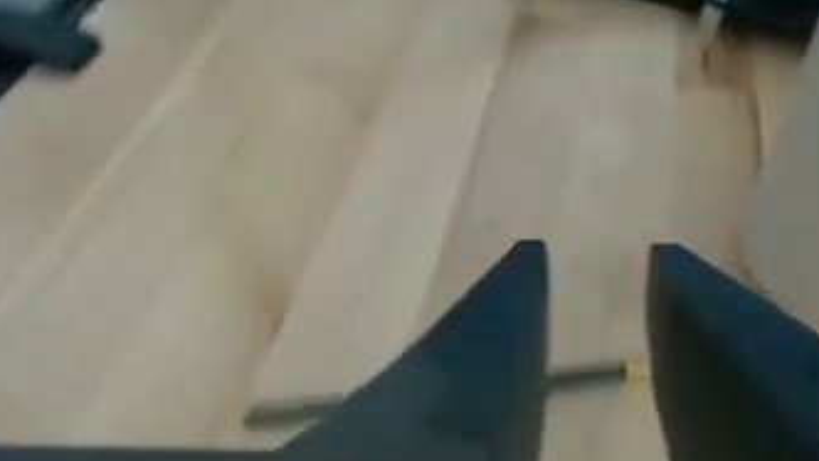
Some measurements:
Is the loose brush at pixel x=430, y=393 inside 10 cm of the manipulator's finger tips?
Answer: yes
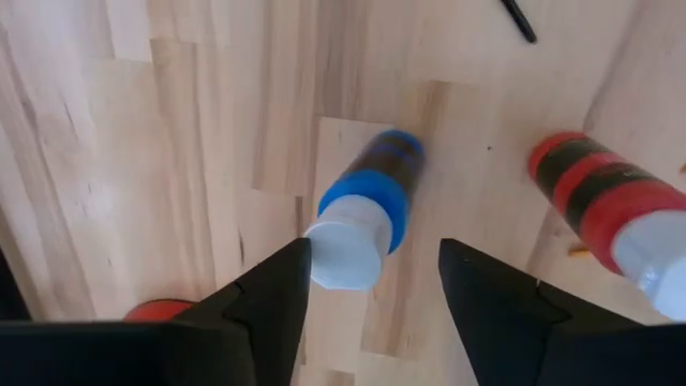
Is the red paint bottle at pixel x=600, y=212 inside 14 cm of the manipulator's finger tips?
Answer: yes
